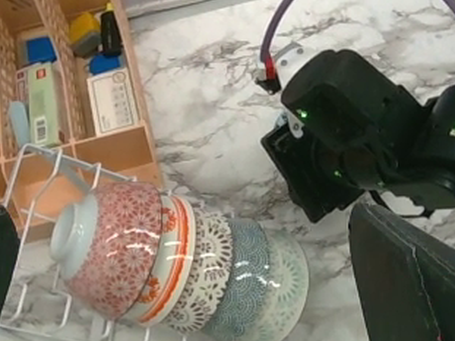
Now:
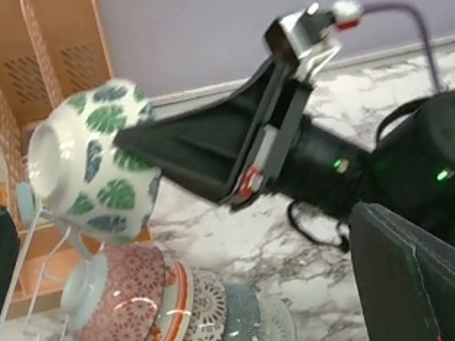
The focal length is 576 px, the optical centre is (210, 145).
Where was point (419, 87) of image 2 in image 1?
out of view
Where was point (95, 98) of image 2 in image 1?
moved
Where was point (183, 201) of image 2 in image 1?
[191, 119]
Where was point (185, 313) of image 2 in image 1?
[186, 259]
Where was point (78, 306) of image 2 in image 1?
[67, 256]
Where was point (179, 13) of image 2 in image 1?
out of view
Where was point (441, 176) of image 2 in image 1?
moved
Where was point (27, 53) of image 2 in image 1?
out of view
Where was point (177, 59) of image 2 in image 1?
out of view
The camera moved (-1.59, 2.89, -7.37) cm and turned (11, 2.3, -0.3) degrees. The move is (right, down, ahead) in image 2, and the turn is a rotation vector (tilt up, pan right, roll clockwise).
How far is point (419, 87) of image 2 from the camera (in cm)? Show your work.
Same point in image 1: out of view, so can't triangulate
Estimated depth ≈ 91.1 cm
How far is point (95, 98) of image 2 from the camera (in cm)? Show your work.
Same point in image 1: it moved, so can't triangulate
Estimated depth ≈ 39.1 cm
